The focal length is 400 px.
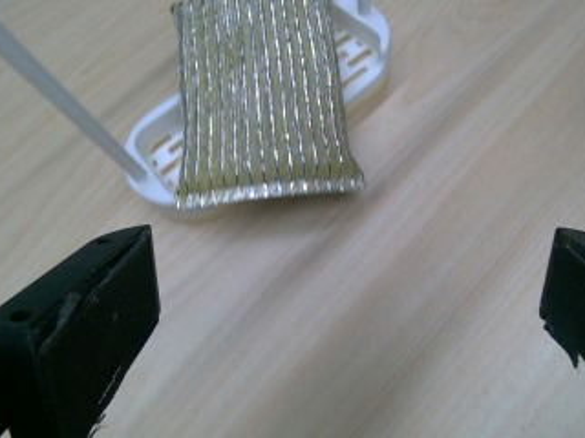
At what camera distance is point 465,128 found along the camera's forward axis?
21.4 cm

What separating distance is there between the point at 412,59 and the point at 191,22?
0.13m

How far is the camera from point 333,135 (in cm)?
19.9

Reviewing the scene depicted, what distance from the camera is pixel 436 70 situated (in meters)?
0.23

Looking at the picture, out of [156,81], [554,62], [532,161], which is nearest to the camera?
[532,161]

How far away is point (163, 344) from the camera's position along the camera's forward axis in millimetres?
199

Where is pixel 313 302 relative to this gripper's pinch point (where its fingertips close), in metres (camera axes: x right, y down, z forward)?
(-0.005, 0.033, 0.080)

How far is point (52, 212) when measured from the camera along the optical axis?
9.44 inches

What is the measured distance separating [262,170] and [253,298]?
0.06m

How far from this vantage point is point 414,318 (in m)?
0.18

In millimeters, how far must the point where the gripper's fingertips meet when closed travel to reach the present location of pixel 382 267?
87

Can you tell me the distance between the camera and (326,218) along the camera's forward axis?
208 millimetres

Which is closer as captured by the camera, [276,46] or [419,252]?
[419,252]

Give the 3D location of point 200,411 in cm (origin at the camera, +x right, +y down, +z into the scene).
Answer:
(-4.2, 8.9, 18.5)

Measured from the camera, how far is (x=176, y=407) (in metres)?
0.19

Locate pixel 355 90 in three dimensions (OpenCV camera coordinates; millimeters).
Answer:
(35, -71, 217)

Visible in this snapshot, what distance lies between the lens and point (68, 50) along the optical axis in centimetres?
29.2

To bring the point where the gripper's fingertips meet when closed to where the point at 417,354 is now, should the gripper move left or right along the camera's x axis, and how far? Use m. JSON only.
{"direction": "right", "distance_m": 0.041}

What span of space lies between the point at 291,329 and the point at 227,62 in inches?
5.71

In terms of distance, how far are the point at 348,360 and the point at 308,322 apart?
0.03 meters

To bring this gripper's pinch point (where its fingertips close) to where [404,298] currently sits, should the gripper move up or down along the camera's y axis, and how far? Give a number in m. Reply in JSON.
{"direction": "down", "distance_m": 0.030}

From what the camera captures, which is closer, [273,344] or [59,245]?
[273,344]

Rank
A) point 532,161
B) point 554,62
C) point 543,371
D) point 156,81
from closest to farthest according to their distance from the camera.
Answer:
point 543,371 < point 532,161 < point 554,62 < point 156,81

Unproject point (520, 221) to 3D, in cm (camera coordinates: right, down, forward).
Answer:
(11.3, 0.1, 19.0)

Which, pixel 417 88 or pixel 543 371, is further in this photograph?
pixel 417 88

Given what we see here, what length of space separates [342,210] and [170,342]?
0.11 meters

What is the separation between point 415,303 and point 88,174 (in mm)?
203
